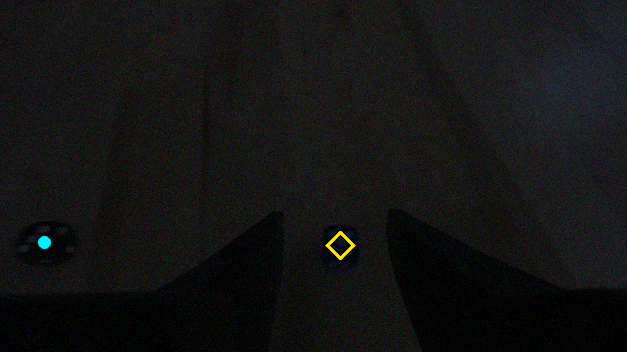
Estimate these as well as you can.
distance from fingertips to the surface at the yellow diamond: 0.9 cm
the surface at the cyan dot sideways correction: 11.0 cm left
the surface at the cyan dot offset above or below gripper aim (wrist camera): 0.9 cm down
